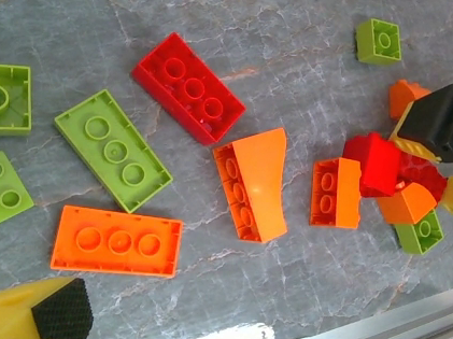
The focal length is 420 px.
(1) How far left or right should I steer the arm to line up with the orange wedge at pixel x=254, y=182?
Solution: 2 centimetres left
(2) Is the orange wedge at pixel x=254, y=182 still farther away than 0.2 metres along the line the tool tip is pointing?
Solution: No
